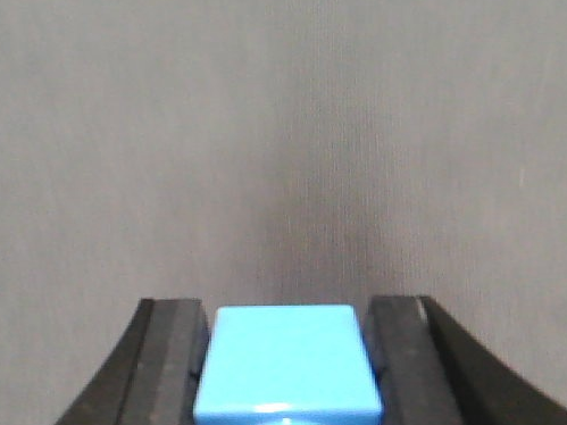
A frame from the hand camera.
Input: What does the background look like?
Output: It is a plain, blurry grey-brown surface.
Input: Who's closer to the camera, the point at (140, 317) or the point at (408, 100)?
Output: The point at (140, 317).
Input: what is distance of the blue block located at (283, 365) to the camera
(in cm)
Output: 9.2 cm.
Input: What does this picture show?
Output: A shiny light blue block sits between two dark gripper fingers at the bottom of the view, with a plain, blurry grey-brown surface beyond.
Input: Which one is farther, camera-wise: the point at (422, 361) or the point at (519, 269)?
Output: The point at (519, 269).
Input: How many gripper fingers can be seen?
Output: Two
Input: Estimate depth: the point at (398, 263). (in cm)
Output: 32.0 cm.
